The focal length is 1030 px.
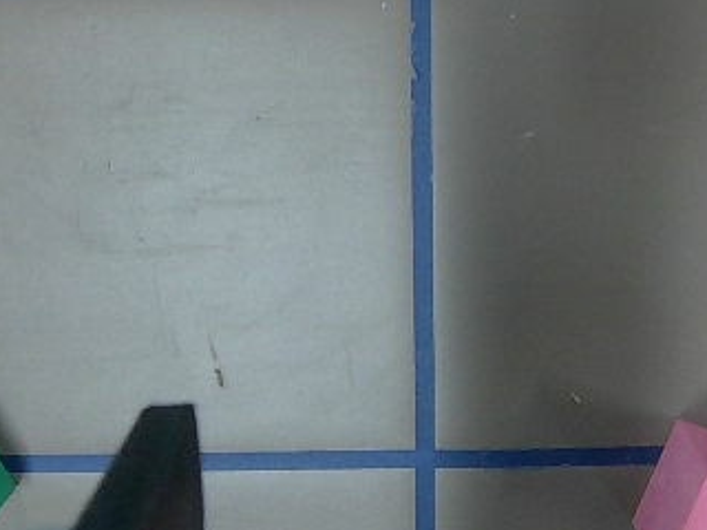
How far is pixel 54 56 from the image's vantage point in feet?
1.60

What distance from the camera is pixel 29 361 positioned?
0.53 meters

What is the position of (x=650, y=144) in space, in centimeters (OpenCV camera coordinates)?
(14.0, -5.6, 47.6)

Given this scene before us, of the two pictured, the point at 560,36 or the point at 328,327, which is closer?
the point at 560,36

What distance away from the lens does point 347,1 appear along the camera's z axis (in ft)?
1.54

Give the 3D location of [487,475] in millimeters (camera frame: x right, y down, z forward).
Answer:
(67, 105, 524)

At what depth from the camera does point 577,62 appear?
1.539 feet

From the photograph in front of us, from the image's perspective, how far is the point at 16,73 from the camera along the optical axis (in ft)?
1.61

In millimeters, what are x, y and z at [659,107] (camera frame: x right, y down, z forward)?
(143, -74, 472)

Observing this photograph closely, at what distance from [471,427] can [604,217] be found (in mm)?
123

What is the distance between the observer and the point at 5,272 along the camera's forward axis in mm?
516

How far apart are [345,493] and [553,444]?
107 millimetres

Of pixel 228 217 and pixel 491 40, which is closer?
pixel 491 40

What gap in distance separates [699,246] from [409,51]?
167 millimetres

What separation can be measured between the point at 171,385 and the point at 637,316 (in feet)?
0.76

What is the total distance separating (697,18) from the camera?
460 millimetres

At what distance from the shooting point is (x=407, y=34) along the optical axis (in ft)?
1.55

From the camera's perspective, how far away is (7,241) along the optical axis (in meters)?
0.51

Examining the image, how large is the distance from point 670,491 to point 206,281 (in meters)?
0.24

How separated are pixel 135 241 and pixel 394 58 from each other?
15.3 cm

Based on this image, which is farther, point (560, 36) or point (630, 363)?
point (630, 363)
